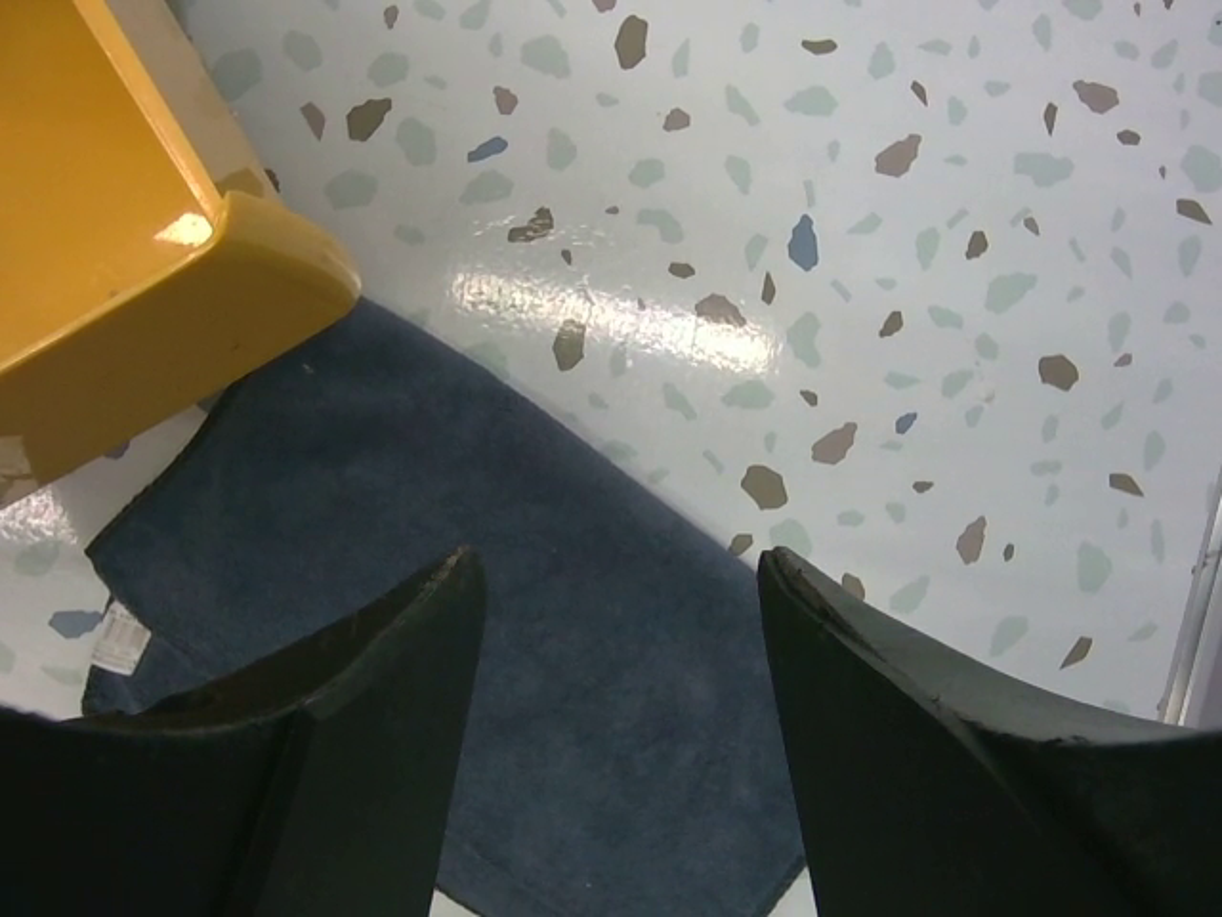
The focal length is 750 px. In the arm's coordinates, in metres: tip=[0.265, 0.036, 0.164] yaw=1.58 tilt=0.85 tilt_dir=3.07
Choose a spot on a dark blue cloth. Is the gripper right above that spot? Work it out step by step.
Dark blue cloth: pixel (621, 791)
Going straight down, the gripper lands at: (590, 505)
Gap right in the image ≈ 0.013 m
Gap up in the image ≈ -0.117 m
Image right, in the arm's axes = (cos(yaw), sin(yaw)) = (cos(1.58), sin(1.58)) = (-0.009, 1.000)
Image up, in the arm's axes = (-sin(yaw), cos(yaw)) = (-1.000, -0.009)
Move = gap right × image right + gap up × image up = 0.013 × (-0.009, 1.000) + (-0.117) × (-1.000, -0.009) = (0.117, 0.014) m
New position = tip + move = (0.265, 0.036) + (0.117, 0.014) = (0.382, 0.050) m
Length of the move = √(0.117² + 0.014²) = 0.118 m
Lined up (within 0.02 m)? 0.118 ≥ 0.02, so no
